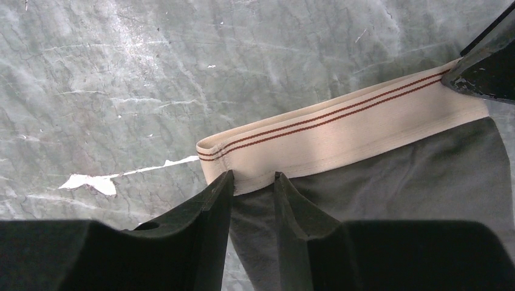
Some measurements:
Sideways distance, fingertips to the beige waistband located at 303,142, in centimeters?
My estimate is 2.9 cm to the right.
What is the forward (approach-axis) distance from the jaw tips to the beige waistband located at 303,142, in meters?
Approx. 0.015 m.
